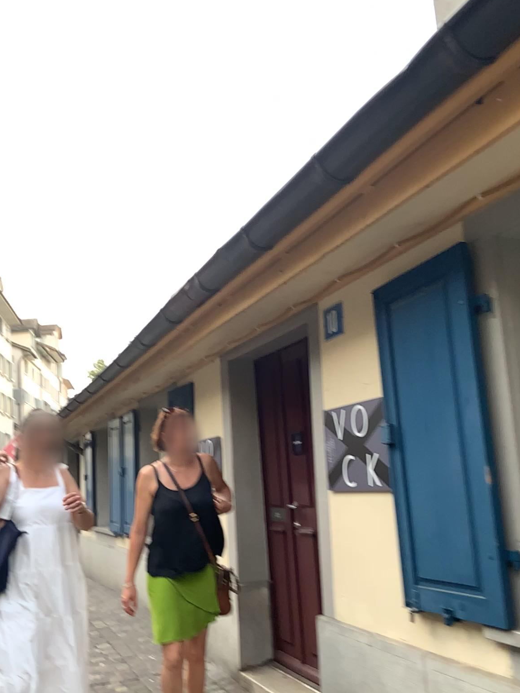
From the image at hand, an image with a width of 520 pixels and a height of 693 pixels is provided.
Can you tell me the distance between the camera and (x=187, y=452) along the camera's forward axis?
3715mm

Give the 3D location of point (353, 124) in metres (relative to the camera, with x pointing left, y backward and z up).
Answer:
(-0.28, -2.16, 0.66)

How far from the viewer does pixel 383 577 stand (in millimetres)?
2942

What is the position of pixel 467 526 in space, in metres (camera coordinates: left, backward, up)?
(-0.68, -2.35, -0.59)

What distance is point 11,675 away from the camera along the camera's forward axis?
3067 millimetres

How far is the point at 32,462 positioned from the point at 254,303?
1.34 m

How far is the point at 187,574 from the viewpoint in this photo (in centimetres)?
355

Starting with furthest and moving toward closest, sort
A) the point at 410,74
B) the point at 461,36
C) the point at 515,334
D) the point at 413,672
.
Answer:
1. the point at 413,672
2. the point at 515,334
3. the point at 410,74
4. the point at 461,36

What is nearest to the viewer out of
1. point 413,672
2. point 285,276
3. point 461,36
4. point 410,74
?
point 461,36

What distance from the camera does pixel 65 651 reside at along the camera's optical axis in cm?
325

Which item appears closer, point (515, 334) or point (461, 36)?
point (461, 36)

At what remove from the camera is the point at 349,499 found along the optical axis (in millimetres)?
3177

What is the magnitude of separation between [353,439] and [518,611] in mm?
1135

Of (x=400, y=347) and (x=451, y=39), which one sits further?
(x=400, y=347)

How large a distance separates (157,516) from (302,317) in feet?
4.19

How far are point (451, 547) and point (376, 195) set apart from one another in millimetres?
1214

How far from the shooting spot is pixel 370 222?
8.26ft

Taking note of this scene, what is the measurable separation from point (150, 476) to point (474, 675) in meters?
1.91

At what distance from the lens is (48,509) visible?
323cm

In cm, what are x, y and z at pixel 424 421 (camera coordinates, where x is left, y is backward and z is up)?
(-60, -263, -27)

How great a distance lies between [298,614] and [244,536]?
2.14 feet

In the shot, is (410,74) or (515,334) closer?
(410,74)

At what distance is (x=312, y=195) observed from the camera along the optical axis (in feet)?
8.36
